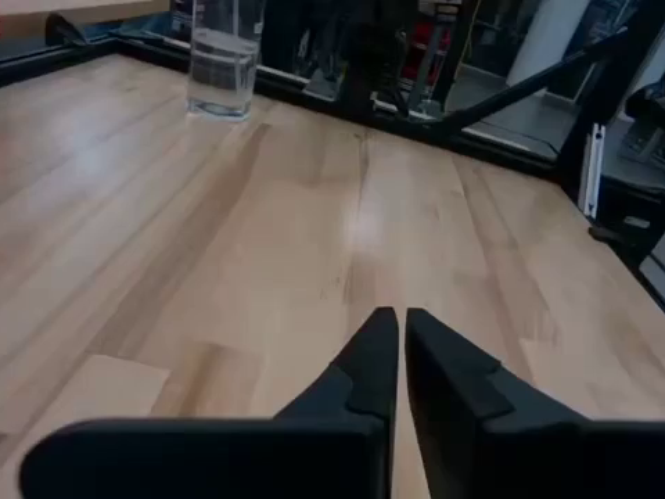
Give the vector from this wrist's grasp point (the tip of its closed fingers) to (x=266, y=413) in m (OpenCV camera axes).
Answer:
(-0.053, 0.069, 0.137)

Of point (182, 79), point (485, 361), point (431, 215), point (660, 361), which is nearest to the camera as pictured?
point (485, 361)

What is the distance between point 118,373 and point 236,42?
420 millimetres

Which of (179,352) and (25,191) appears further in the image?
(25,191)

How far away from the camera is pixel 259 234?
38.7cm

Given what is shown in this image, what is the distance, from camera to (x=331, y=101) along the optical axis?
706 mm

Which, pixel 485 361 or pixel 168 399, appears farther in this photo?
pixel 168 399

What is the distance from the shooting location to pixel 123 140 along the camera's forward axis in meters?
0.469

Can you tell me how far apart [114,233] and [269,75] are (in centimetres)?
49.5

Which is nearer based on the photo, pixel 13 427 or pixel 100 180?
pixel 13 427

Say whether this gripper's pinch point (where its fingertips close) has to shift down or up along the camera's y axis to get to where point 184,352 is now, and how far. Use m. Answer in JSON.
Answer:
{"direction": "down", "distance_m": 0.040}

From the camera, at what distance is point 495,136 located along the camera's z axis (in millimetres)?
757

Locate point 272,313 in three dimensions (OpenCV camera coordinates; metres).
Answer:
(-0.041, 0.044, 0.311)

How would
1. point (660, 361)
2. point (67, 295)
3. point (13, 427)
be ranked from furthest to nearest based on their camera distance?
point (660, 361)
point (67, 295)
point (13, 427)

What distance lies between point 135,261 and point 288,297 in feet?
0.360

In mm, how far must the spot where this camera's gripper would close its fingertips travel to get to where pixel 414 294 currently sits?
265

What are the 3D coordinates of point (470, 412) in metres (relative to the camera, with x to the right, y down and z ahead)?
(0.019, 0.023, 0.061)

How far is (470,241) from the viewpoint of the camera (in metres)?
0.470

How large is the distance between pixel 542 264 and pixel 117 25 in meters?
0.800

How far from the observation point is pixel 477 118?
0.709 meters

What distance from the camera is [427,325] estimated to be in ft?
0.306

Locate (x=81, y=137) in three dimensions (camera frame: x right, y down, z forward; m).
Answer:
(-0.242, -0.108, 0.451)

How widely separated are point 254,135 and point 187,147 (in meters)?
0.098

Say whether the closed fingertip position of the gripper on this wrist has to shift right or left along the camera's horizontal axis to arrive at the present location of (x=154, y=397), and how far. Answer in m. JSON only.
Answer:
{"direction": "left", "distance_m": 0.111}

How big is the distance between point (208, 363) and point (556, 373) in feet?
0.823

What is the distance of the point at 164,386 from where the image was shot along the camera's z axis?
24.6 cm

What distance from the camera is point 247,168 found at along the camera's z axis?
0.487 m
